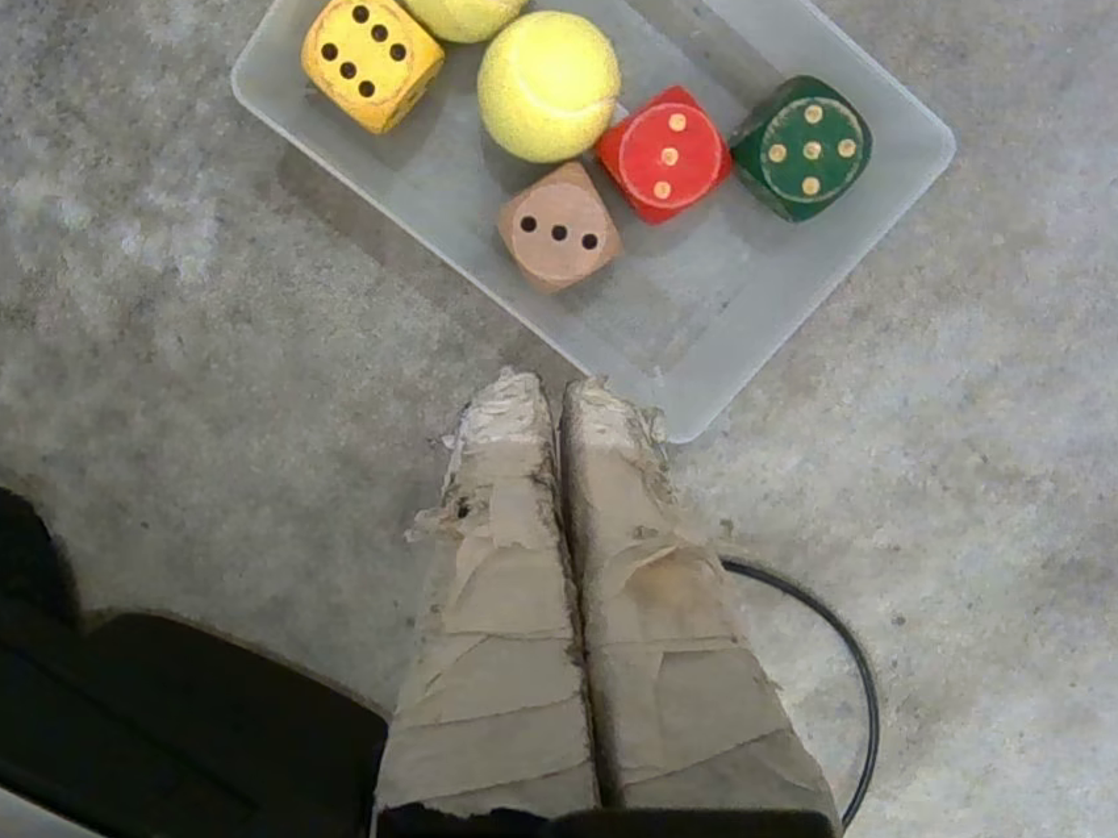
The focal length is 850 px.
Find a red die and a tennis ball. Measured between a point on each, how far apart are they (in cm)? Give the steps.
Red die: at (662, 153), depth ≈ 37.7 cm
Tennis ball: at (550, 61), depth ≈ 35.8 cm
Offset across the image ≈ 6.1 cm
Depth offset = 37.7 - 35.8 = 1.9 cm
Straight-line distance = sqrt(offset across the image^2 + depth offset^2) = sqrt(6.1^2 + 1.9^2) = 6.4 cm
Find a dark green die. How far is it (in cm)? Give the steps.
Position in the image: (801, 142)
Opposite edges: (759, 106), (844, 191)
Apparent size = sqrt((844 - 759)^2 + (191 - 106)^2) = 120 px
True size ≈ 5.3 cm
Distance from the camera = focal length * true size / apparent size = 850 * 5.3 / 120 = 37.5 cm
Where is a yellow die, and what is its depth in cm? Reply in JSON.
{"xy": [368, 48], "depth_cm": 36.6}
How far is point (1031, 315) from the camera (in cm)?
44.2
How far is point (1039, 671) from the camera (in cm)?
51.1
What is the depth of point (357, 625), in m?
0.525
